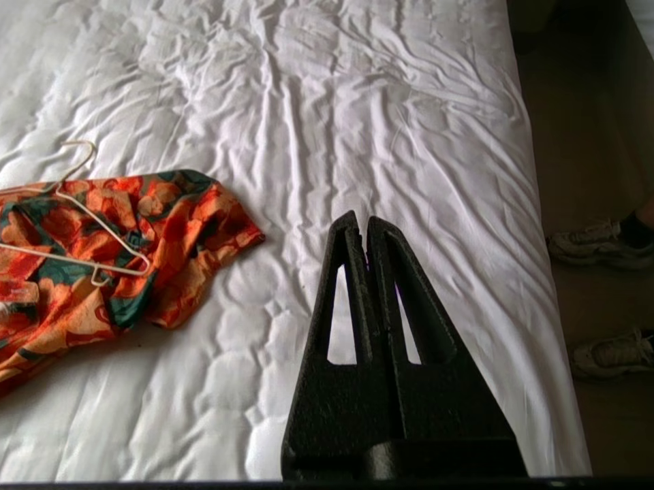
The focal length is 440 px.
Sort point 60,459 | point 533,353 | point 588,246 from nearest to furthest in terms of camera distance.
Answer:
1. point 60,459
2. point 533,353
3. point 588,246

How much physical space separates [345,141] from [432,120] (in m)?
0.155

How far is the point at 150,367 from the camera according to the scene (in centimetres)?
51.7

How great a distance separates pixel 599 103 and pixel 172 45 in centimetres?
157.0

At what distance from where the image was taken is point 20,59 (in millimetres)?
785

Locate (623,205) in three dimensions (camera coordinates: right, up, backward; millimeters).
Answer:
(985, 130, -1432)

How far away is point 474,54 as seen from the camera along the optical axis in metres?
0.829

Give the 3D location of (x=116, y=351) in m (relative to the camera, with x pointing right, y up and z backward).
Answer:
(-0.255, -0.129, -0.525)

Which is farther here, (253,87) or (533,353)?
(253,87)

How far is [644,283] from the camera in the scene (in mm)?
1291

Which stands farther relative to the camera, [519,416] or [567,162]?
[567,162]

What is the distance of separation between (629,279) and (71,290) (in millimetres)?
1453

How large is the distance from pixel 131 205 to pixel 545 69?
1781 mm

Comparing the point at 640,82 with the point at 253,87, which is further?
the point at 640,82

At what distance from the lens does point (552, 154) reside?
5.091 ft

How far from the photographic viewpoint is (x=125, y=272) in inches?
21.62

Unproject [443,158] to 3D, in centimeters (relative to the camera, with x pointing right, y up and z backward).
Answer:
(18.2, 13.7, -68.8)

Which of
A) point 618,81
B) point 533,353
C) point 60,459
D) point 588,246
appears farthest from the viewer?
point 618,81

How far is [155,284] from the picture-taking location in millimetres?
541

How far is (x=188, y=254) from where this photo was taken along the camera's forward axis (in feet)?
1.886

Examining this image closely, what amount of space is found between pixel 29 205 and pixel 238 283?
0.980 ft

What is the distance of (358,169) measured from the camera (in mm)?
677

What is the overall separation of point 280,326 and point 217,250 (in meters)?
0.134
